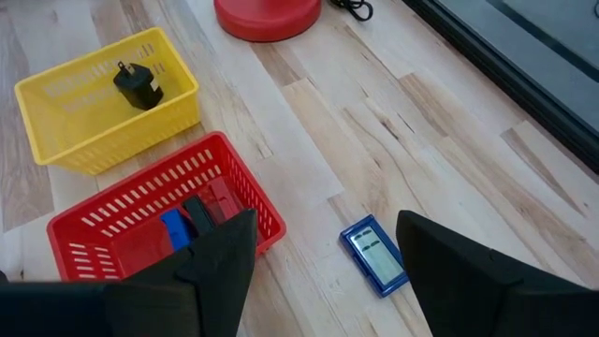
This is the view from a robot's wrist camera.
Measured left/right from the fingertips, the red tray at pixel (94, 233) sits 187 mm to the left.
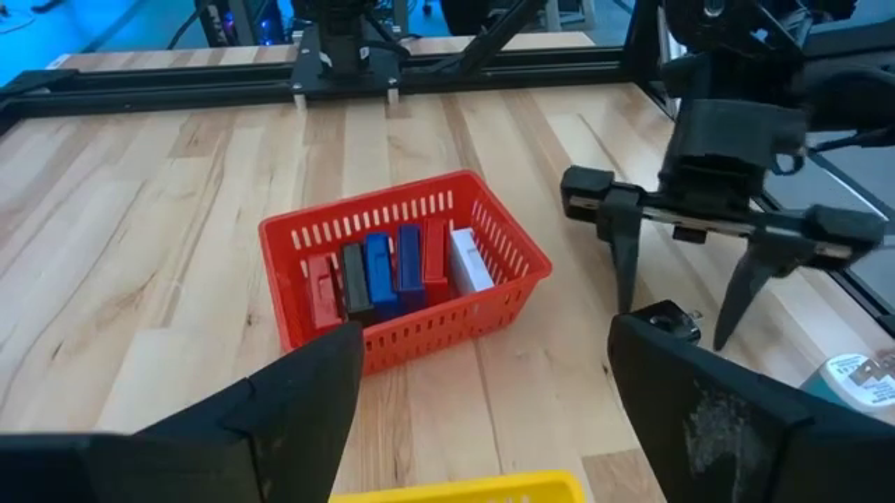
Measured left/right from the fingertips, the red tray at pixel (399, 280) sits 43 mm to the left.
